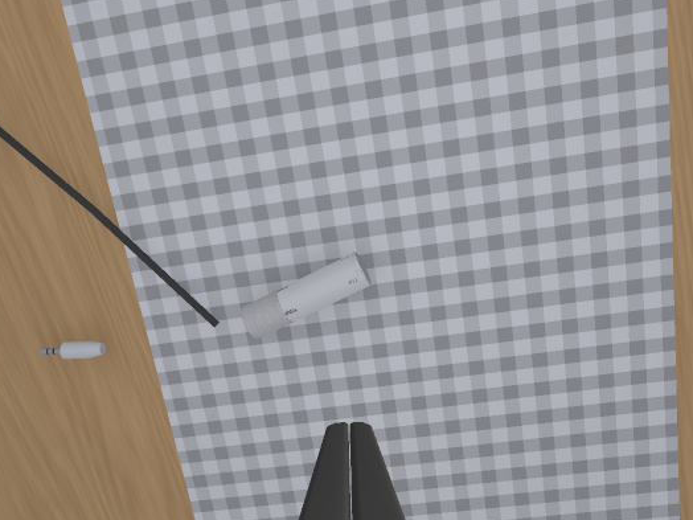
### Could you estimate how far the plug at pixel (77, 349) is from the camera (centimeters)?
27.9

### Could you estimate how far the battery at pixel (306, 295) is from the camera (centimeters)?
25.6

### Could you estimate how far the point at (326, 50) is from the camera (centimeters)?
24.8

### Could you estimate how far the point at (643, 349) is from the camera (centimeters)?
27.1

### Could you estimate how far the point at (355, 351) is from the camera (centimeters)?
28.0

